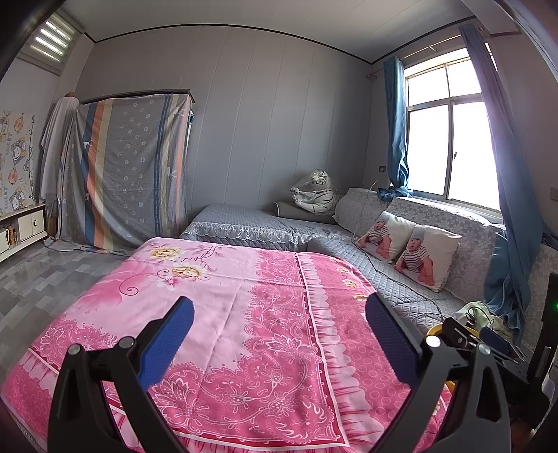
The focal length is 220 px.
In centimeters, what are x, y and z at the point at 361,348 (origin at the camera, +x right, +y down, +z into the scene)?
(14.3, 19.7, 32.1)

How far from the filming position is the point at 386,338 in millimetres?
83

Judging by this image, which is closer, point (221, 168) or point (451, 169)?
point (451, 169)

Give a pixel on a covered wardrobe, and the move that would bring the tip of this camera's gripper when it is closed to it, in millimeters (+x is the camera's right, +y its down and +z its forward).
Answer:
(129, 167), offset (-1453, -705, 1498)

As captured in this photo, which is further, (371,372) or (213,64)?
(213,64)

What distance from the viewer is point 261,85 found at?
2140mm

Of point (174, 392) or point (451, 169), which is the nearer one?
point (174, 392)

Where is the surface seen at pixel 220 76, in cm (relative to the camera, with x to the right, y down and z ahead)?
(-71.1, -194.8, 199.6)

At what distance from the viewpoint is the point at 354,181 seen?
2.721m

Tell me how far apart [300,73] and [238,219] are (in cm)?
208.5

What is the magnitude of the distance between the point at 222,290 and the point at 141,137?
1.955 meters

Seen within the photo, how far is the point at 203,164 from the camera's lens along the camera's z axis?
2.282 metres

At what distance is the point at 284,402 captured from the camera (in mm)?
213

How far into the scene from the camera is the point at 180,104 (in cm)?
158.5

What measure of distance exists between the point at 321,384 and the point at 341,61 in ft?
11.310

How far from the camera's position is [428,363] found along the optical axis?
0.052 metres

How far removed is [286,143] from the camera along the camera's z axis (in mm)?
2418

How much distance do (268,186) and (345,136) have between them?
123.5 centimetres
